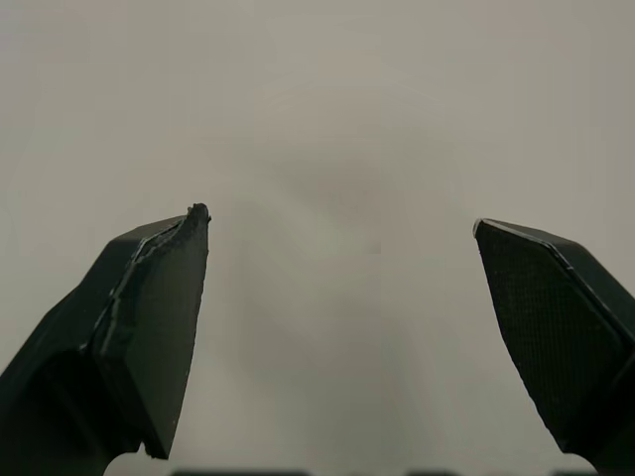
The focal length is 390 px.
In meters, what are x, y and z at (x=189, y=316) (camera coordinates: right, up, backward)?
(-0.027, -0.017, -0.082)

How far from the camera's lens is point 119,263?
0.064 m

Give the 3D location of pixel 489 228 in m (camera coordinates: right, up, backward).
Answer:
(0.041, 0.002, -0.092)

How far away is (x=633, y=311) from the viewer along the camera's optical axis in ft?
0.191

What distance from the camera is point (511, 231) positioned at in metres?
0.082

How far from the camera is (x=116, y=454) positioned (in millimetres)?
64

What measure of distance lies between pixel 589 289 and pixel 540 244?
0.50 inches

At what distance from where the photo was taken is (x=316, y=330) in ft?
0.393

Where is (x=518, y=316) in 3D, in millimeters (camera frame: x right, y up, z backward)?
(41, -16, -79)

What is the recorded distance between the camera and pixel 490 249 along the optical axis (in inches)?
3.62

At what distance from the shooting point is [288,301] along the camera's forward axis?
0.407 ft

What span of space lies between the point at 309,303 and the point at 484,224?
5.8cm

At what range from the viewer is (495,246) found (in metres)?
0.090

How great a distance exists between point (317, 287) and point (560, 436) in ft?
0.249

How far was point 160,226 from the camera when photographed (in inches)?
3.05

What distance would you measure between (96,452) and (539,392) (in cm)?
7.8
